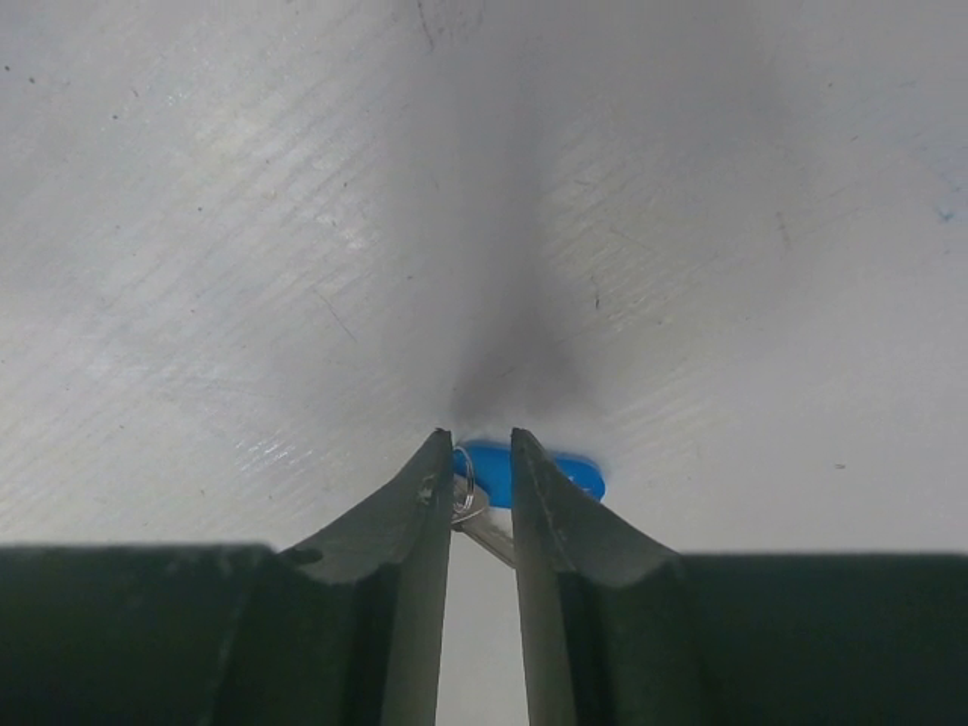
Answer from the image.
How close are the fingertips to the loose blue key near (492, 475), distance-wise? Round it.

about 2 cm

